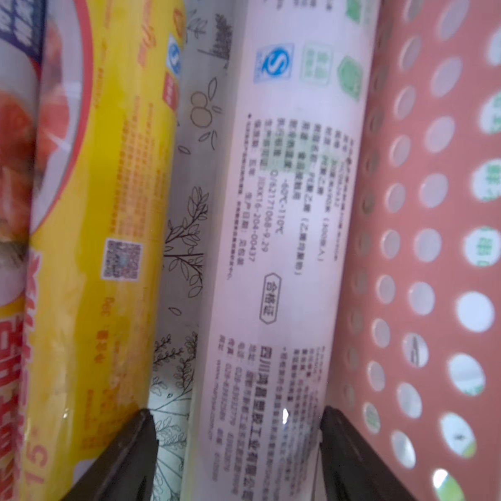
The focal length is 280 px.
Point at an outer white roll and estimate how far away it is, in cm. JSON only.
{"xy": [303, 46], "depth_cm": 7.7}
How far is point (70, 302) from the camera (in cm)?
7.5
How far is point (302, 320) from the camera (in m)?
0.082
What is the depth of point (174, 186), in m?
0.117
